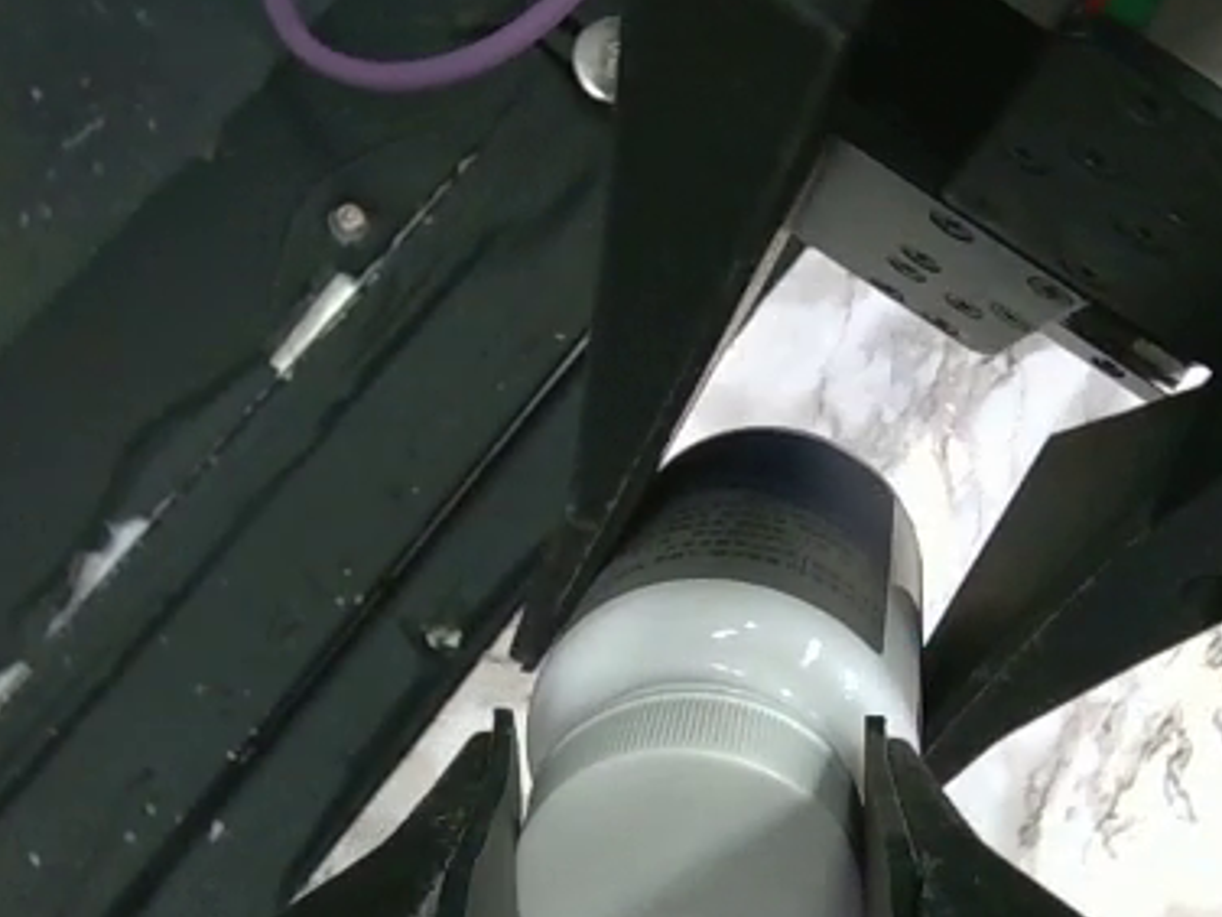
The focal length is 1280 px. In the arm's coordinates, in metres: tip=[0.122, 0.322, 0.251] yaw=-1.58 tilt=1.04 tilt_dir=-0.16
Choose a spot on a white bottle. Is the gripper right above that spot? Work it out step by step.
White bottle: pixel (723, 664)
Where the gripper would land: (704, 773)
Error right in the picture ≈ 0.001 m
Error up in the picture ≈ 0.012 m
Picture right, in the arm's axes = (cos(yaw), sin(yaw)) = (cos(-1.58), sin(-1.58)) = (-0.009, -1.000)
Picture up, in the arm's axes = (-sin(yaw), cos(yaw)) = (1.000, -0.009)
Move = error right × picture right + error up × picture up = 0.001 × (-0.009, -1.000) + 0.012 × (1.000, -0.009) = (0.012, -0.001) m
Target = tip + move = (0.122, 0.322) + (0.012, -0.001) = (0.134, 0.321) m
Distance to move = √(0.012² + (-0.001)²) = 0.012 m
Lined up (within 0.02 m)? 0.012 < 0.02, so yes
